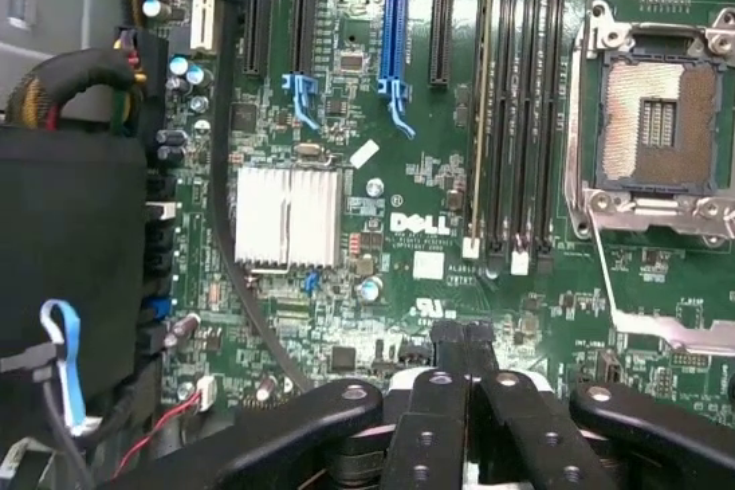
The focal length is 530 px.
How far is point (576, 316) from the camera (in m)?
0.23
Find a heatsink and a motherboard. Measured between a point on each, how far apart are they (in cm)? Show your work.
Heatsink: pixel (287, 207), depth: about 22.9 cm
Motherboard: pixel (504, 106), depth: about 22.8 cm
Gap across the image: about 10.4 cm
Depth gap = 22.9 - 22.8 = 0.1 cm
Distance = sqrt(gap across the image^2 + depth gap^2) = sqrt(10.4^2 + 0.1^2) = 10.4 cm
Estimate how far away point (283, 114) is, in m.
0.24
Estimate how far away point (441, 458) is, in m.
0.08
